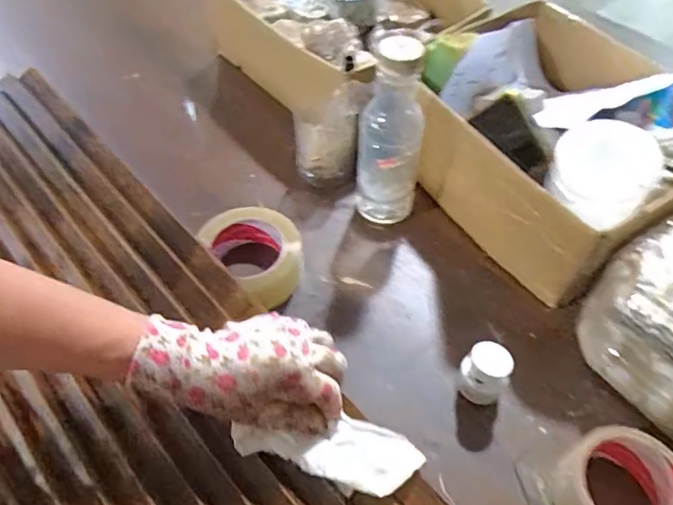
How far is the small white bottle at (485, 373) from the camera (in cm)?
48.8
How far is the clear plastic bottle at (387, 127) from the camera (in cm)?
57.4
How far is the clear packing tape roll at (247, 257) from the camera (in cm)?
58.5
